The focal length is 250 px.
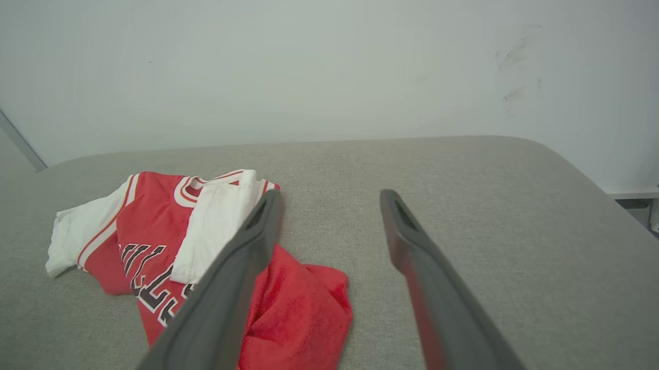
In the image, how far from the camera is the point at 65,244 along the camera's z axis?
308 mm

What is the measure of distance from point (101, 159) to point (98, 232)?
1.145 feet

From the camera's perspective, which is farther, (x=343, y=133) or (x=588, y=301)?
(x=343, y=133)

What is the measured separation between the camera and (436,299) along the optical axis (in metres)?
0.065

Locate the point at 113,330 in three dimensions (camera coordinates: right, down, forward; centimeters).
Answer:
(-20.6, 14.2, 22.8)

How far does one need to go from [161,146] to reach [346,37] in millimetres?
605

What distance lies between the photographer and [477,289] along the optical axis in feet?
0.747

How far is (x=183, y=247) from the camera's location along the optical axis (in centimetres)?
25.2

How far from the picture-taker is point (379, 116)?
0.625m

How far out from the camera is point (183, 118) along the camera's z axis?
0.673 meters

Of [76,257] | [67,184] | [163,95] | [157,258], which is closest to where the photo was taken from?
[157,258]

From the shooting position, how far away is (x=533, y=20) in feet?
1.570

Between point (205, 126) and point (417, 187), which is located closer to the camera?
point (417, 187)

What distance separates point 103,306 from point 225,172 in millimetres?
231

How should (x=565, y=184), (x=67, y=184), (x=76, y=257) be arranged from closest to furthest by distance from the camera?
(x=76, y=257) → (x=565, y=184) → (x=67, y=184)

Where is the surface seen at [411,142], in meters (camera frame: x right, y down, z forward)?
(0.156, -0.075, 0.471)

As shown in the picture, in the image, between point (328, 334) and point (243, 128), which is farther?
point (243, 128)

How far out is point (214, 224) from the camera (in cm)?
27.1

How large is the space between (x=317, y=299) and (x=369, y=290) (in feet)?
0.190

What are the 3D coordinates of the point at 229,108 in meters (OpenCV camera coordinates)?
(-0.255, -0.191, 0.645)

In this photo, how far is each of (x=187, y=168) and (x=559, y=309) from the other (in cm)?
52.9

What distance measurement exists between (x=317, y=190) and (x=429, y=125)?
16.29 inches

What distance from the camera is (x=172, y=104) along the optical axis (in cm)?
65.2
